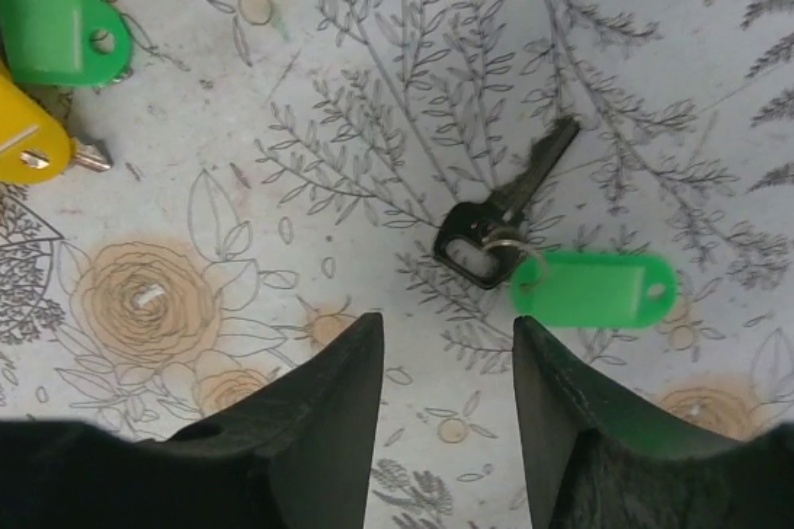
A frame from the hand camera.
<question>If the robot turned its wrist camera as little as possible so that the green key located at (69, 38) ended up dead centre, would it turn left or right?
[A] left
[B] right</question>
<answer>[A]</answer>
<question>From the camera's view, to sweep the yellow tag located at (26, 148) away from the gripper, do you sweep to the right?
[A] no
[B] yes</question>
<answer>[A]</answer>
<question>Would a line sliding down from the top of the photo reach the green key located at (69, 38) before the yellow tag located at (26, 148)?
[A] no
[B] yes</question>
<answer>[B]</answer>
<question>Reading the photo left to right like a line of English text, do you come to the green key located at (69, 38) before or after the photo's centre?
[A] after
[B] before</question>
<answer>[B]</answer>
